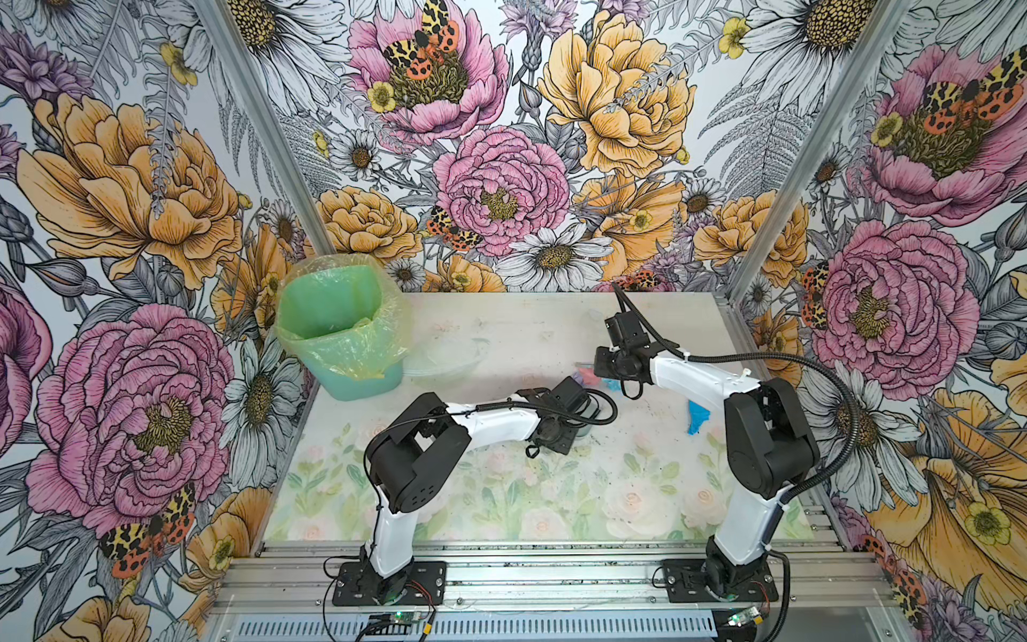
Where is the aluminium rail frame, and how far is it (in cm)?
(497, 590), 74.9 cm
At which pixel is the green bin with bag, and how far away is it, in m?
(347, 316), 1.000 m
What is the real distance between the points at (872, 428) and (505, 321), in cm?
85.9
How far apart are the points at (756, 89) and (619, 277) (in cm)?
55.3
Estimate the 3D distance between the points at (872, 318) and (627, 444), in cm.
54.6
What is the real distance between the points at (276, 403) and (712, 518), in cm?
97.2
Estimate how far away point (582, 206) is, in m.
1.042
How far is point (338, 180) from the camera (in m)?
0.973
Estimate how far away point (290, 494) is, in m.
0.853
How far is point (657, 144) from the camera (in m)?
0.930
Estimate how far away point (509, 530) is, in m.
0.818
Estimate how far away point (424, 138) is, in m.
0.908
